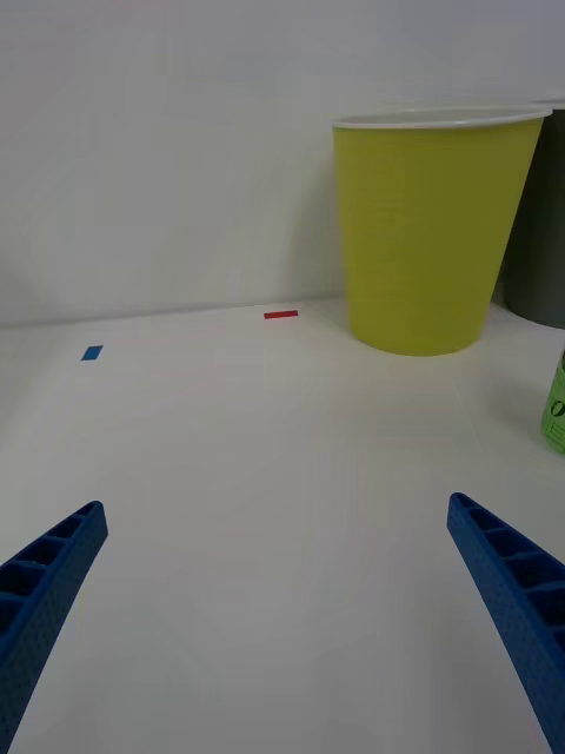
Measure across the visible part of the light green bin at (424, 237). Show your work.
Real size ≈ 27.5 cm
Edge pixels: (447, 110), (464, 348)
Apparent size = √((464 − 447)² + (348 − 110)²) = 239 px
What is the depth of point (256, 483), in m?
0.360
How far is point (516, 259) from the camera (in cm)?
56.2
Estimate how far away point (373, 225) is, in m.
0.445
